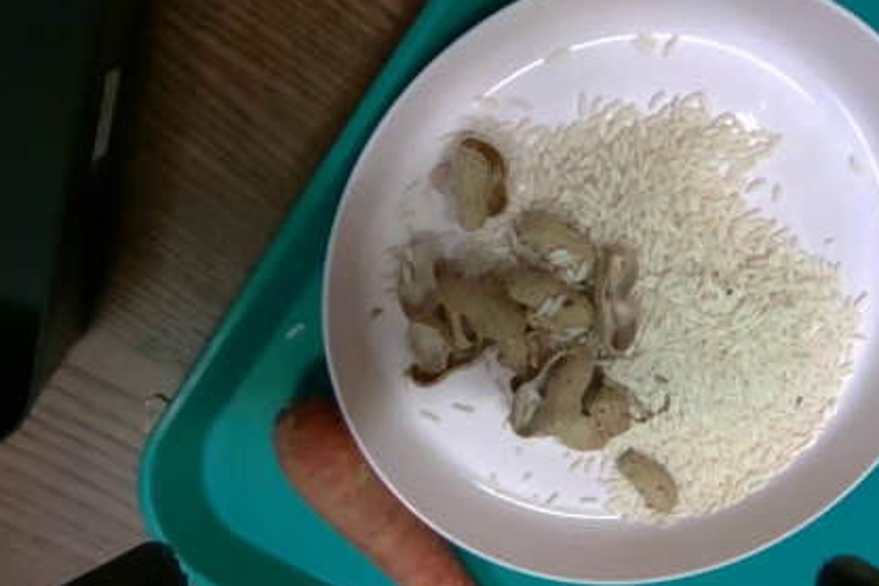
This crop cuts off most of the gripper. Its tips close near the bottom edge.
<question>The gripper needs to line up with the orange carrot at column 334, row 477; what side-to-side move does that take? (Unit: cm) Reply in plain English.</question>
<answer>Lining my fingers up with the orange carrot at column 334, row 477 takes a sideways move of 4.9 centimetres left.</answer>
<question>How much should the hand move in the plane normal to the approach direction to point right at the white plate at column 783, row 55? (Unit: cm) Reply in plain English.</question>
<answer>The alignment correction needed for the white plate at column 783, row 55 in the gripper frame is 7.6 centimetres right and 6.0 centimetres up.</answer>
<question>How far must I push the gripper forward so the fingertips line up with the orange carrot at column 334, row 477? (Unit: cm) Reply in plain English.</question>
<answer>To be level with the orange carrot at column 334, row 477, the gripper must still advance 9.0 centimetres.</answer>
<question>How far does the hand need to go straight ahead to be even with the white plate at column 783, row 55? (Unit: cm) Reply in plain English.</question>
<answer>Depth-wise, along the approach, the white plate at column 783, row 55 lies in front of the fingers by 13.0 centimetres.</answer>
